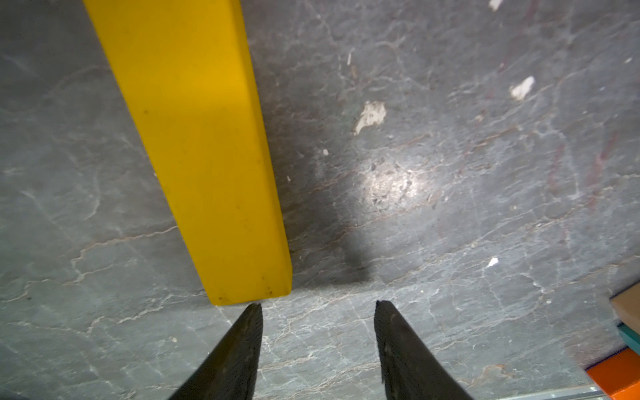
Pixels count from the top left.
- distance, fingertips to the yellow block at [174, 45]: 99mm
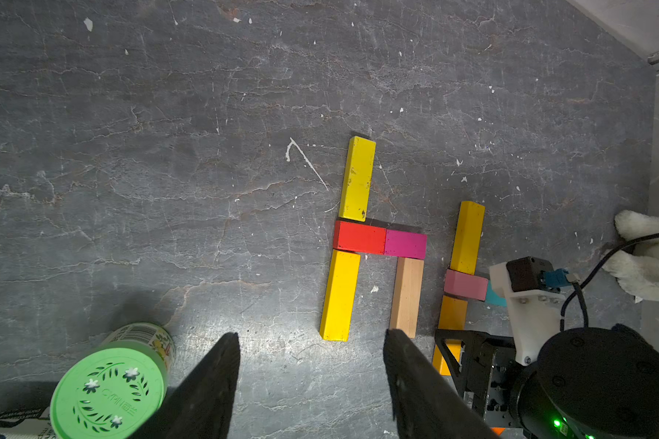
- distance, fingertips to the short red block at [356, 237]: 189mm
